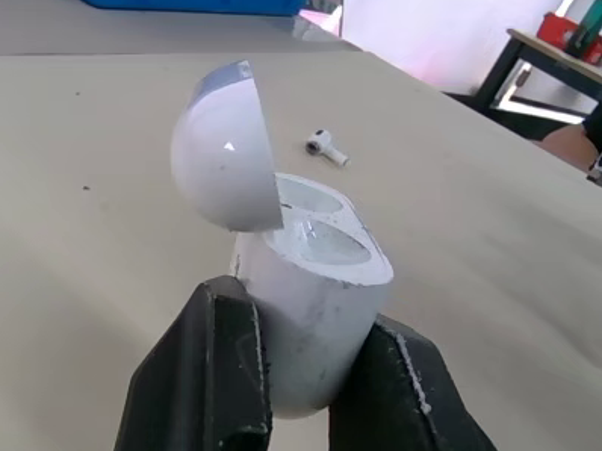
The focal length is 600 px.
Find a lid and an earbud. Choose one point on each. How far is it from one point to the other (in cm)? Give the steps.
Lid: pixel (223, 167), depth ≈ 7.4 cm
Earbud: pixel (321, 143), depth ≈ 35.8 cm
Difference in the image plane ≈ 9.0 cm
Depth difference = 35.8 - 7.4 = 28.4 cm
Distance = sqrt(difference in the image plane^2 + depth difference^2) = sqrt(9.0^2 + 28.4^2) = 29.8 cm
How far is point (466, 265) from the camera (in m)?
0.317
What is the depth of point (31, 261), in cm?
19.5
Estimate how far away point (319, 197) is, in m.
0.092
